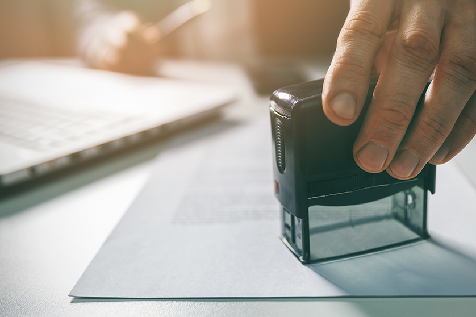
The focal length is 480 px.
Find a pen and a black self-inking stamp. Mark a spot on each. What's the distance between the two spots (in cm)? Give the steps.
Pen: at (176, 19), depth ≈ 53.2 cm
Black self-inking stamp: at (337, 185), depth ≈ 20.0 cm
Offset across the image ≈ 20.8 cm
Depth offset = 53.2 - 20.0 = 33.2 cm
Distance = √(offset across the image² + depth offset²) = √(20.8² + 33.2²) = 39.2 cm
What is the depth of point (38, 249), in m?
0.221
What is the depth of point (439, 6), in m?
0.216
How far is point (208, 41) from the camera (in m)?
0.722
